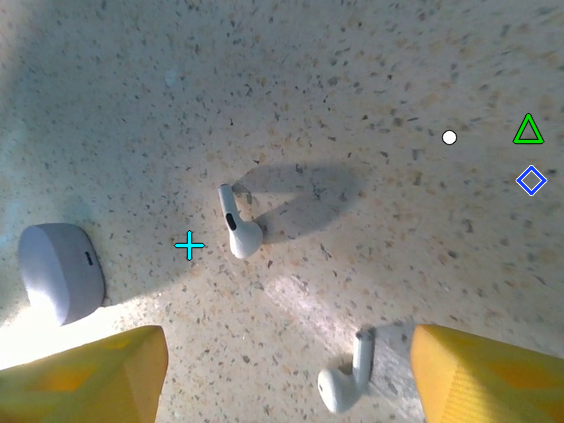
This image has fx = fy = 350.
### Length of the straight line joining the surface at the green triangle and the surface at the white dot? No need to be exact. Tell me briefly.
I get 0.02 m.

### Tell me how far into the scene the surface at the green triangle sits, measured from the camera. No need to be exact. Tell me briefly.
Close to 0.10 m.

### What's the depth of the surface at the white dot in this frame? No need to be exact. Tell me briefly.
The depth is 0.11 m.

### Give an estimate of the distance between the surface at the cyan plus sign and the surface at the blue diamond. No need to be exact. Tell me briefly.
They're about 0.14 m apart.

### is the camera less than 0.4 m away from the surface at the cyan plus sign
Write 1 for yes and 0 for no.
1

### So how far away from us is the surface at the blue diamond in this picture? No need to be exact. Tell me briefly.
That's 0.10 m.

